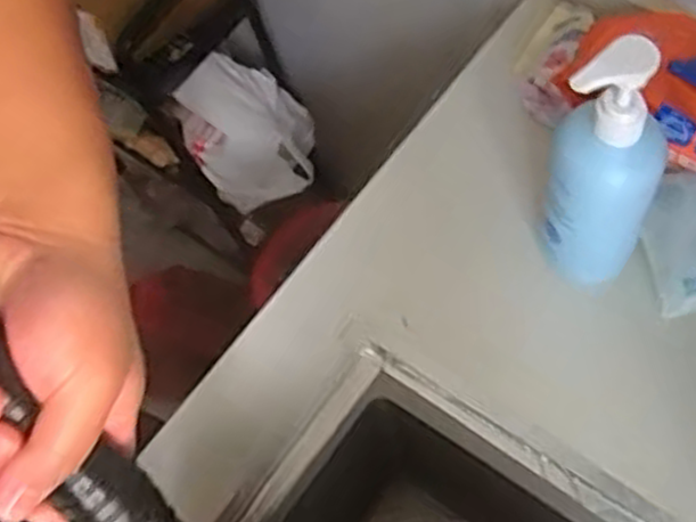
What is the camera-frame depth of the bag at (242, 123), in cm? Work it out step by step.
Opposite edges: (188, 76), (303, 192)
Real size parallel to the image plane: about 21.0 cm
Size in pixels = sqrt((303 - 188)^2 + (192 - 76)^2) = 163 px
Focal length: about 840 px
Depth = focal length * real size / size in pixels = 840 * 21.0 / 163 = 108.2 cm
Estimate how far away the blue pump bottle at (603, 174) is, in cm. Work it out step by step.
Opposite edges: (626, 34), (589, 285)
Real size parallel to the image plane: about 16.5 cm
Size in pixels = sqrt((626 - 589)^2 + (285 - 34)^2) = 254 px
Depth = focal length * real size / size in pixels = 840 * 16.5 / 254 = 54.6 cm
